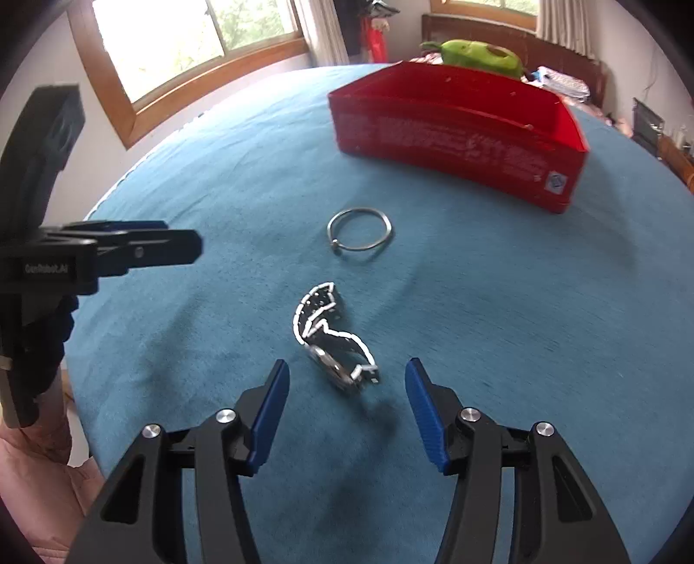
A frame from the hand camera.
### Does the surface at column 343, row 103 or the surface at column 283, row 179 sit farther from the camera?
the surface at column 283, row 179

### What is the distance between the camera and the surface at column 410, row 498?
around 0.105 metres

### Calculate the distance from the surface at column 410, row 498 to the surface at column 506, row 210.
around 0.218 metres

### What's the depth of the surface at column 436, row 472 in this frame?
around 0.110 metres

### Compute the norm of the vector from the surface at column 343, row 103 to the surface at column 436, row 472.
around 0.299 metres

